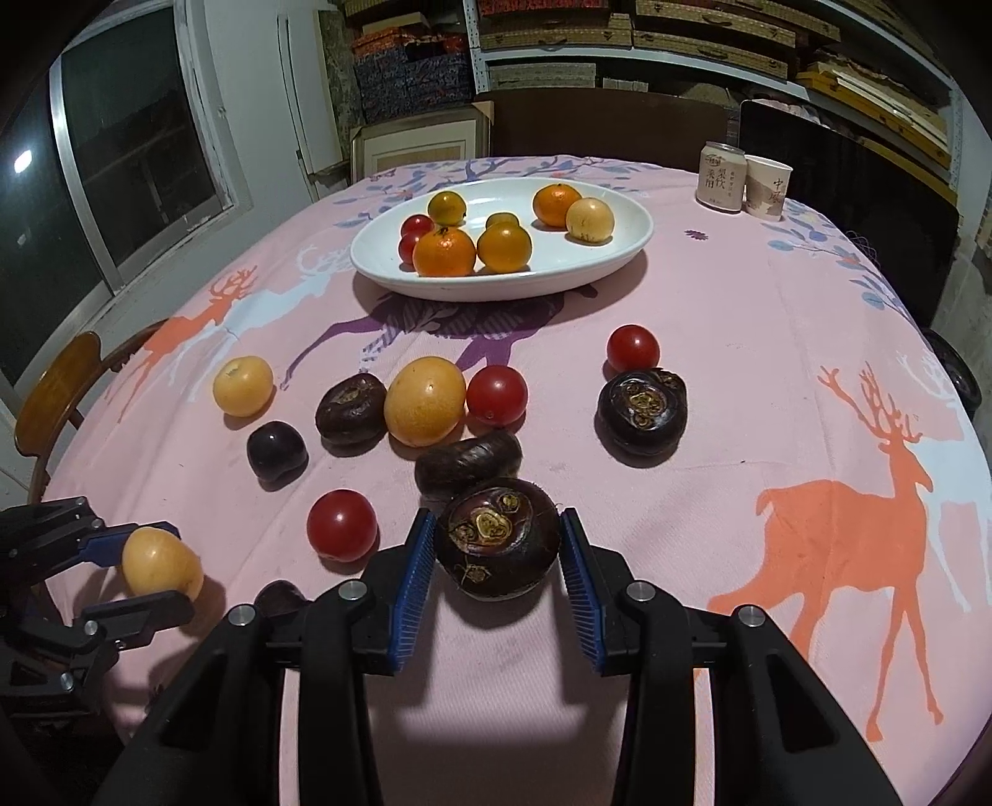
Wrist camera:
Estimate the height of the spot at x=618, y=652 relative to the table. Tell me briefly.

It's 6.5 centimeters up.

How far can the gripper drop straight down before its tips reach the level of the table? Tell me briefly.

I'd estimate 2.1 centimeters.

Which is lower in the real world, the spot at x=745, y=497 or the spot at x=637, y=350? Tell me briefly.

The spot at x=745, y=497 is lower.

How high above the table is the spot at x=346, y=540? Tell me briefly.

It's 1.8 centimeters up.

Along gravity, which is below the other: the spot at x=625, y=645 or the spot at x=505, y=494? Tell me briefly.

It's the spot at x=505, y=494.

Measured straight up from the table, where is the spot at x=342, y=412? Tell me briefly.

It's 2.0 centimeters up.

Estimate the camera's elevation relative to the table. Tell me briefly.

The camera is at 14.3 centimeters.

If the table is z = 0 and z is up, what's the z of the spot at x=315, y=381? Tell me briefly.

Its height is 0.0 centimeters.

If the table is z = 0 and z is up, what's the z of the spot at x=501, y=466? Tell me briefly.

Its height is 2.5 centimeters.

